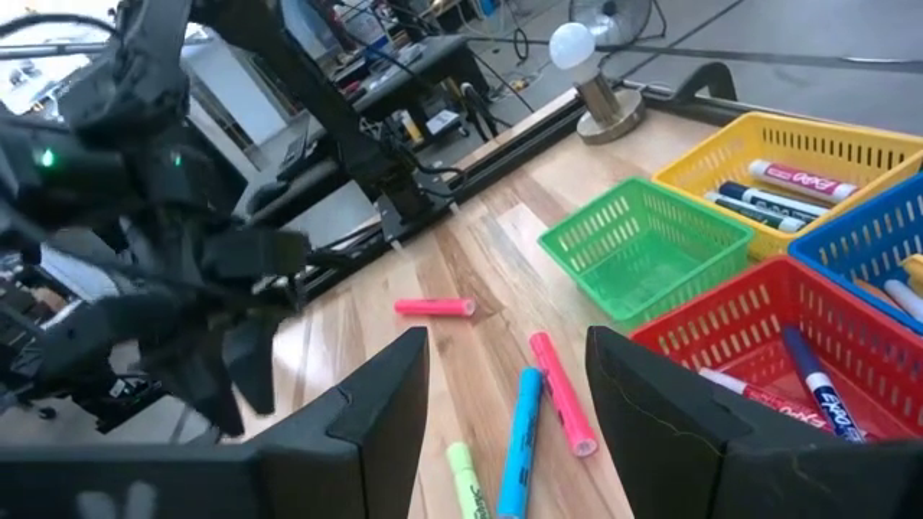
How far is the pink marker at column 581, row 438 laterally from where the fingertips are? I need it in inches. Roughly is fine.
That's 3 inches to the right.

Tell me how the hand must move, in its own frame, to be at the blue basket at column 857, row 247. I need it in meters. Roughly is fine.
Move the gripper 0.24 meters to the right, 0.04 meters down and 0.18 meters forward.

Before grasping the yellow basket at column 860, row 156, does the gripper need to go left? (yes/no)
no

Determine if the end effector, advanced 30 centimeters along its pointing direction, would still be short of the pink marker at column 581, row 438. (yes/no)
no

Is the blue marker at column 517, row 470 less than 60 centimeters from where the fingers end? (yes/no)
yes

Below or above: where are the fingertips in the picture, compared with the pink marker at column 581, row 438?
In the picture, the fingertips are above the pink marker at column 581, row 438.

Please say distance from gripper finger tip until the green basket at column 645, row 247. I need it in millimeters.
Close to 375 millimeters.

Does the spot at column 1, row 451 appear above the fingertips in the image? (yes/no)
No.

